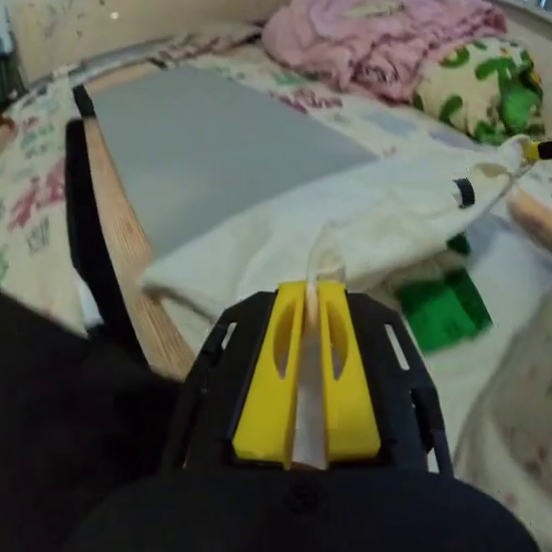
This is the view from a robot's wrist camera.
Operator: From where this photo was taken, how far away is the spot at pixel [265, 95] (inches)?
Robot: About 35 in from the camera.
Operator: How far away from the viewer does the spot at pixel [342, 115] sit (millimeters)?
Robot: Estimated at 789 mm.
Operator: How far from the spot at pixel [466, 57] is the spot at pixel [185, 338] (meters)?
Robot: Straight line: 1.30 m.
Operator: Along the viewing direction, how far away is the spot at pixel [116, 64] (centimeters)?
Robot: Maybe 136 cm.
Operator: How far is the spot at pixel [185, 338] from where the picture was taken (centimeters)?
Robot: It's 36 cm away.
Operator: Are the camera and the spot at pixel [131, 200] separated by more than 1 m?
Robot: No.
